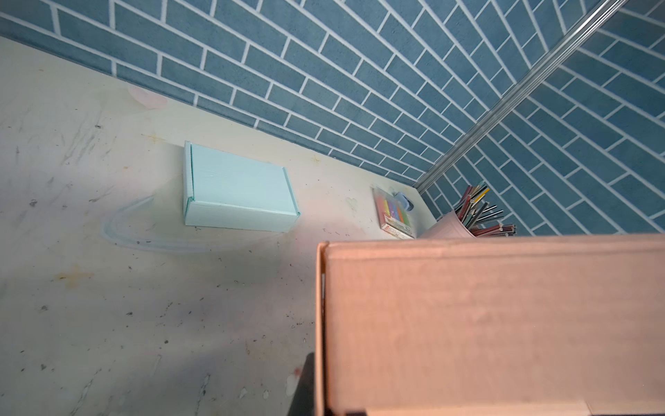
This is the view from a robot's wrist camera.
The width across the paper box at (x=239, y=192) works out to 10.7cm.
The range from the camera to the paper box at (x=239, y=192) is 32.1cm.
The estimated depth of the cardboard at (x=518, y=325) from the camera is 6.2cm.
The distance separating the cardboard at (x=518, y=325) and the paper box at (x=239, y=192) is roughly 31.7cm.
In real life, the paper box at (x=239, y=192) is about 15.4cm long.
